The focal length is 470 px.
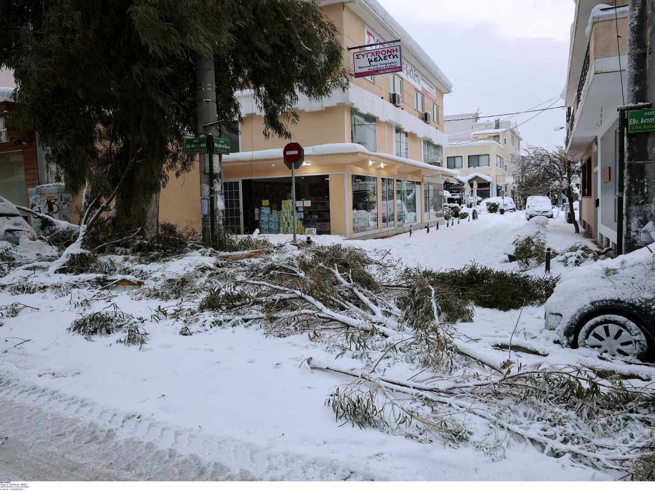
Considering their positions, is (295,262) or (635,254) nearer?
(635,254)

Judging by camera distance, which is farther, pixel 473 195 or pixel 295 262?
pixel 473 195

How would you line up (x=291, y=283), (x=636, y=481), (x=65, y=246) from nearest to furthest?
(x=636, y=481)
(x=291, y=283)
(x=65, y=246)

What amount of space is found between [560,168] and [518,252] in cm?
1437

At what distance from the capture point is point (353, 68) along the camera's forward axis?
17482 mm

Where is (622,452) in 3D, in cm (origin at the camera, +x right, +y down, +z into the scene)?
(169, 119, 270)

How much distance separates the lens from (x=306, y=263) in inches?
295

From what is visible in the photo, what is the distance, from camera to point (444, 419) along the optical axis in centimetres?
311

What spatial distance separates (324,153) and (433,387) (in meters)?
13.6

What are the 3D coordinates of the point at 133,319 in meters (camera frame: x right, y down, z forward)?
(-2.37, 0.90, 5.78)

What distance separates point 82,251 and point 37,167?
8.53 m

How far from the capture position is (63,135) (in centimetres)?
922

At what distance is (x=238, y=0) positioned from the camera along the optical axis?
29.8 feet

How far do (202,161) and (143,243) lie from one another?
7.29ft

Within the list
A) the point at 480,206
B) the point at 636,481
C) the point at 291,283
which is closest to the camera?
the point at 636,481

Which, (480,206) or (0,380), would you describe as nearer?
(0,380)

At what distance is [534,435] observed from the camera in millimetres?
2887

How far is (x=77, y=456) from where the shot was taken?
2926 millimetres

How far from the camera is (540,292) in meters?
6.92

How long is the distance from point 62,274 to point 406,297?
5912mm

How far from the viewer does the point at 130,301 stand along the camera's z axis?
6.79 m

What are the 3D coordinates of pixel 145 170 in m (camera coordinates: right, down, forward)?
(-4.18, -1.72, 10.82)

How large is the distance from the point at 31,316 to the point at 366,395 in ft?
16.2
